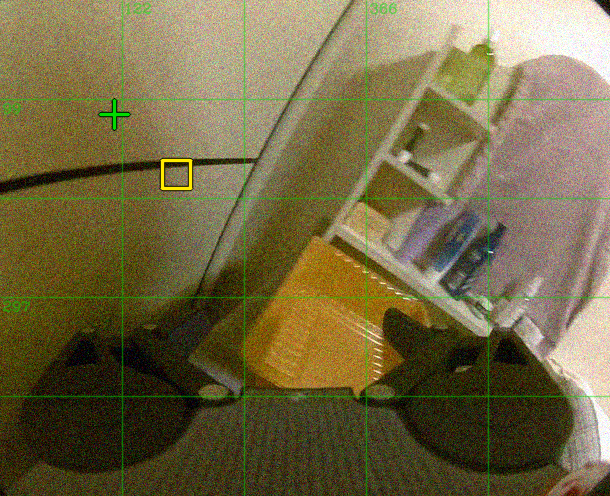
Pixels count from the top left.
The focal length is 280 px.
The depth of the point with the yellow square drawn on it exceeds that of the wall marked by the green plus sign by 124 millimeters.
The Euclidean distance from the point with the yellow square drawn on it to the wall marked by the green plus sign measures 127 millimeters.
